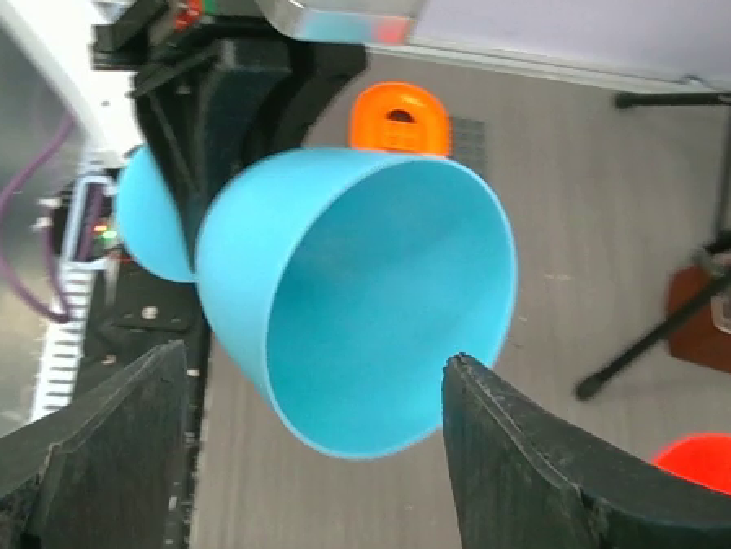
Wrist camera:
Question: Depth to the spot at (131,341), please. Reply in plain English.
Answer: The estimated depth of the spot at (131,341) from the camera is 58.4 centimeters.

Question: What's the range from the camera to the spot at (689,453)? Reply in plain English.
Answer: The picture puts the spot at (689,453) at a depth of 28.0 centimeters.

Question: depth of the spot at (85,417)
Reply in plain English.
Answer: From the lens, the spot at (85,417) is about 9.8 centimeters away.

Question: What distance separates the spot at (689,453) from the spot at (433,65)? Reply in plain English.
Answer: Measured in 3D, the distance from the spot at (689,453) to the spot at (433,65) is 58.5 centimeters.

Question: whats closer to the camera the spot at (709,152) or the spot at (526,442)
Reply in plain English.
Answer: Of the spot at (709,152) and the spot at (526,442), the camera is closer to the spot at (526,442).

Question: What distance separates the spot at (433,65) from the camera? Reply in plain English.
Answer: From the look of it, the spot at (433,65) is 78.1 centimeters from the camera.

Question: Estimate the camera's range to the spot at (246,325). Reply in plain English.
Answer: The spot at (246,325) lies at roughly 18.4 centimeters from the camera.

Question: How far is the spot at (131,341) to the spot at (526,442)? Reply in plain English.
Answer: The vector from the spot at (131,341) to the spot at (526,442) has a length of 53.9 centimeters.

